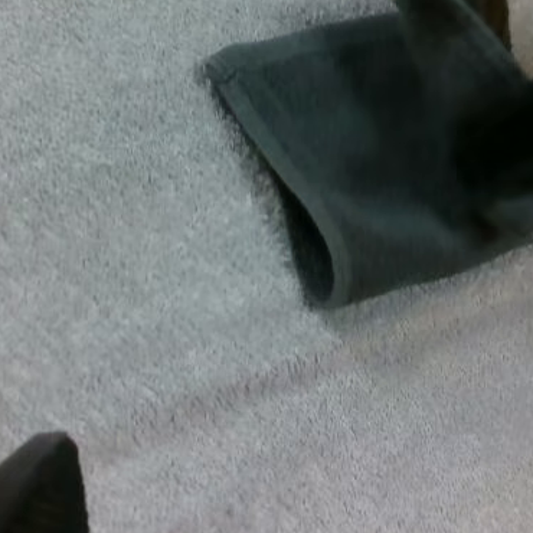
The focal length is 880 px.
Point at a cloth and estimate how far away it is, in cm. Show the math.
Position in the image: (356, 108)
Endpoints: (354, 20), (454, 273)
Size in pixels = sqrt((454 - 354)^2 + (273 - 20)^2) = 272 px
Physical size: about 13.4 cm
Depth = focal length * physical size / size in pixels = 880 * 13.4 / 272 = 43.4 cm
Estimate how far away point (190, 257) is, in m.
0.364
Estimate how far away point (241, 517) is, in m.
0.340
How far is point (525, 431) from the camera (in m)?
0.413
